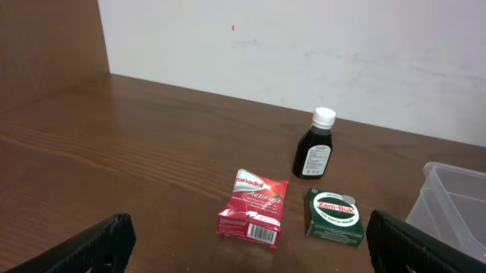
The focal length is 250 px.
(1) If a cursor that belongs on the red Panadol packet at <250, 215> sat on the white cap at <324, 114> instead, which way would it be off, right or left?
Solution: right
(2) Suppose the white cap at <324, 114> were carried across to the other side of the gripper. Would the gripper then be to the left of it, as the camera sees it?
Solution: no
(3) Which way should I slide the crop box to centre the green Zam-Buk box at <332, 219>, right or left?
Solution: right
